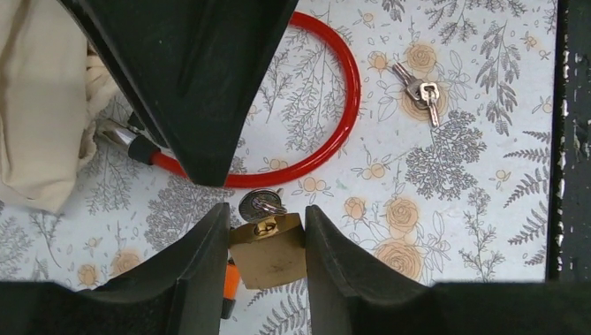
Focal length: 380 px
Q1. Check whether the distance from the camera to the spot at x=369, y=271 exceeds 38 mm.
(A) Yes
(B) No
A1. A

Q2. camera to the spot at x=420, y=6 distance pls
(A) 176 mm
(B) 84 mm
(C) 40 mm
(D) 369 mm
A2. D

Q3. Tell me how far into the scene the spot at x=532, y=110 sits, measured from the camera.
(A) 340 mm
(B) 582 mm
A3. A

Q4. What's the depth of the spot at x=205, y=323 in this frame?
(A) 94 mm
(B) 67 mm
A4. A

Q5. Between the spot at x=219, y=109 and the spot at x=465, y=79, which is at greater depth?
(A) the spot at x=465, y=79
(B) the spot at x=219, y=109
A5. A

